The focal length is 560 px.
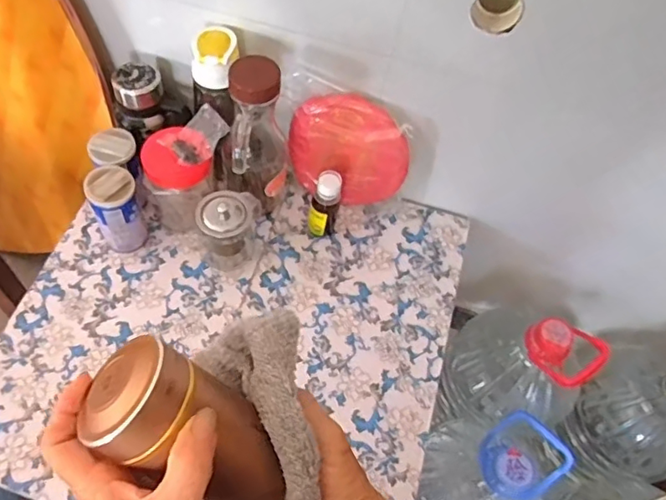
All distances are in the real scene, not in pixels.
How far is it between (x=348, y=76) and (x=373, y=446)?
1.585 ft

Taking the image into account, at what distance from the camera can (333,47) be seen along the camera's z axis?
732 mm

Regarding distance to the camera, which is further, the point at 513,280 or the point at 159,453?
the point at 513,280

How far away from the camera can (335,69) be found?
0.76 metres

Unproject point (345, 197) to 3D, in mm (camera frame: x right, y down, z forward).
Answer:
(17, -81, 885)

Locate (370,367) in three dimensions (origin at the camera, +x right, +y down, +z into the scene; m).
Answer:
(0.050, 0.160, 0.765)

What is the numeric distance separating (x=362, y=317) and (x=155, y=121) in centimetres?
41.8

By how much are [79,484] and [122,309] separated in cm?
51.5

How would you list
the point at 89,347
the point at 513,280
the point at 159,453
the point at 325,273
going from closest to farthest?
1. the point at 159,453
2. the point at 89,347
3. the point at 325,273
4. the point at 513,280

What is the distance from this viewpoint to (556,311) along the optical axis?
103.8cm

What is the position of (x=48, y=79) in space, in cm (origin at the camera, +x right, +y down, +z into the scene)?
(-43.5, -26.0, 83.3)

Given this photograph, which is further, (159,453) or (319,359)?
(319,359)

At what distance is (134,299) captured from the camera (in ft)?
2.53

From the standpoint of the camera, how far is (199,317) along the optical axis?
0.77m

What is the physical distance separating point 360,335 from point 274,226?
217 millimetres

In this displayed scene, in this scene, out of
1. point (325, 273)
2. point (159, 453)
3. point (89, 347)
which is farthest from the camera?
point (325, 273)

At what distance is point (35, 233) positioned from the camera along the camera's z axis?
1.19 meters

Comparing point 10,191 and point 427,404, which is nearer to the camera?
point 427,404

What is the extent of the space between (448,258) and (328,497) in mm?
586

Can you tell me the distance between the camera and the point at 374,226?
88.6 centimetres

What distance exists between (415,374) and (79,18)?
0.67 meters

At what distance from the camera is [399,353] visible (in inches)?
30.72

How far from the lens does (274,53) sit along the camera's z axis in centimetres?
75.9
